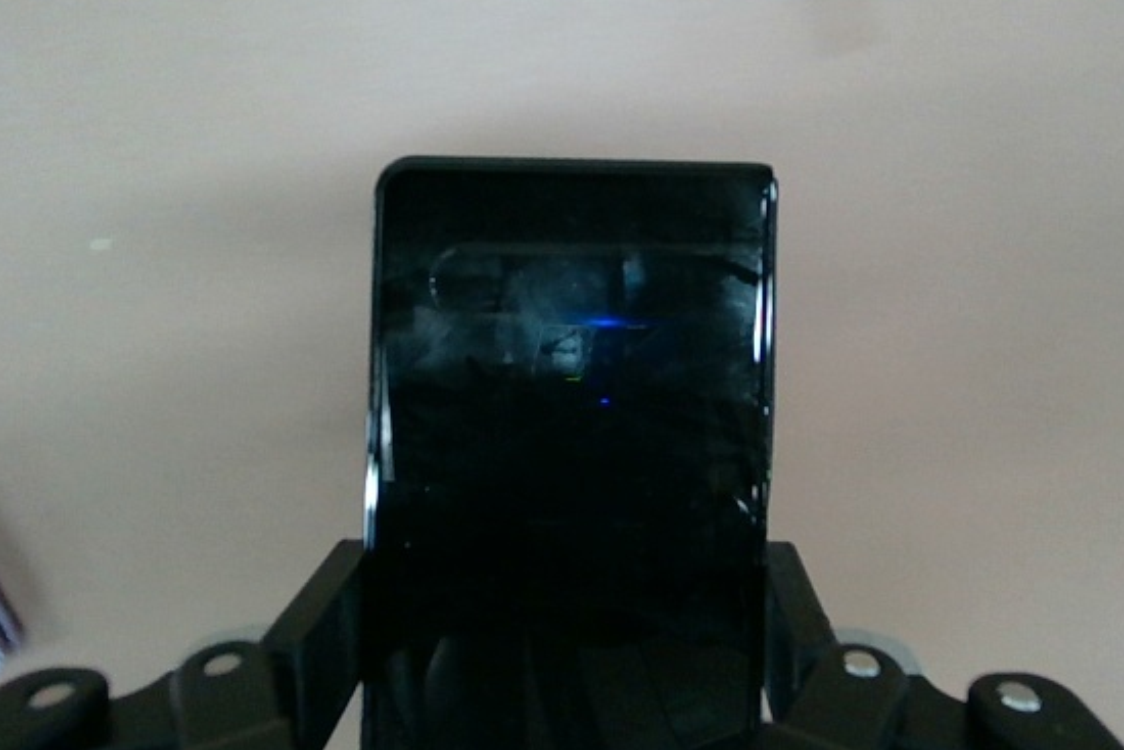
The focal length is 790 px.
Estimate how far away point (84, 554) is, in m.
0.296
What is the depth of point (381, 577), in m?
0.137
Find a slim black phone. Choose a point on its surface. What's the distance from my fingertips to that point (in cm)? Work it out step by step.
Where the fingertips would meet: pixel (565, 571), depth ≈ 16.4 cm
Slim black phone: pixel (571, 377), depth ≈ 13.8 cm
Ahead = object depth − fingertip depth = 13.8 − 16.4 = -2.6 cm
Right of the fingertips ≈ 0.3 cm
Down from the fingertips ≈ -4.4 cm
Total distance = √(ahead² + right² + down²) = √((-2.6)² + 0.3² + (-4.4)²) = 5.1 cm
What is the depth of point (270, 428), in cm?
29.4
